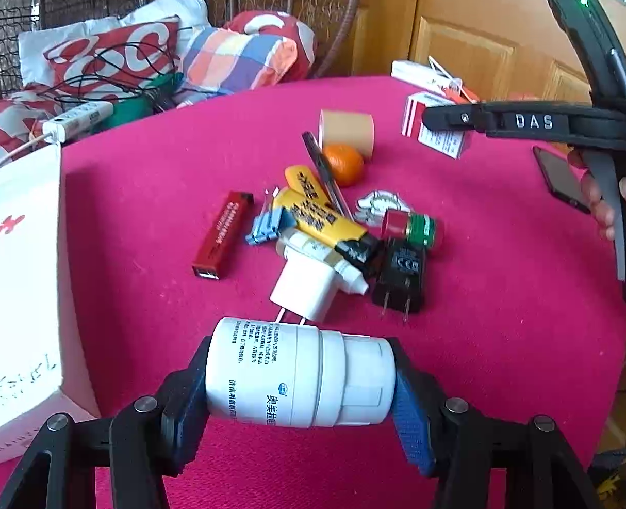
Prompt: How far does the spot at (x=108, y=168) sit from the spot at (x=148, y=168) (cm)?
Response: 5.4

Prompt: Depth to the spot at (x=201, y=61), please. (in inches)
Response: 22.3

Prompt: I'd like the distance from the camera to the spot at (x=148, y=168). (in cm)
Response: 28.0

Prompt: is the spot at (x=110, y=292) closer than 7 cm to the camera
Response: no

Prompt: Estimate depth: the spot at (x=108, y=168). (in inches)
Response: 11.0

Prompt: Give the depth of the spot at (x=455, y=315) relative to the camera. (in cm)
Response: 18.4

